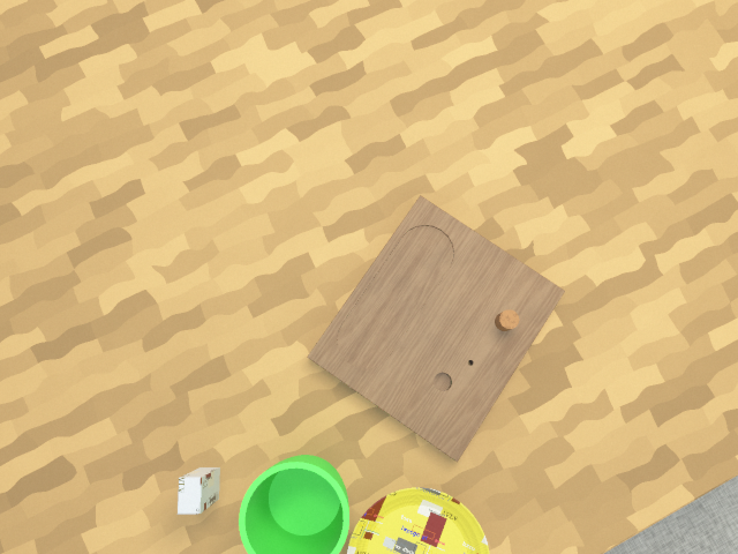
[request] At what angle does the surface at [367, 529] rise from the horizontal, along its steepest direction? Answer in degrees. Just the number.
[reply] 40
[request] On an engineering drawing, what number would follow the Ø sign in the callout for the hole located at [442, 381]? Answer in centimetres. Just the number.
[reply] 1.6
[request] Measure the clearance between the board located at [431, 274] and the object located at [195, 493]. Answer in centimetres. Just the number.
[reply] 11.9
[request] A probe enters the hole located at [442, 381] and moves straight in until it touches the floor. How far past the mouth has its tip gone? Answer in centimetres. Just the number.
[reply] 0.8
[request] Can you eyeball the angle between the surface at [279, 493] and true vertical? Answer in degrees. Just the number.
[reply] 90
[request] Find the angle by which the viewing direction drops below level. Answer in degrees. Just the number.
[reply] 79
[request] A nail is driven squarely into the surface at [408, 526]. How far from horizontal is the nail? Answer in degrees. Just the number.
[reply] 90
